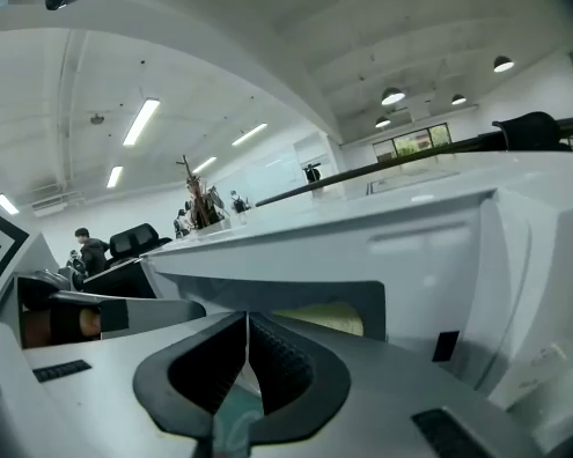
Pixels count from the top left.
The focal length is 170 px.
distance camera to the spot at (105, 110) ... 1.68 m.
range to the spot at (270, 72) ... 1.36 m.
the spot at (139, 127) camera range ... 1.91 m.
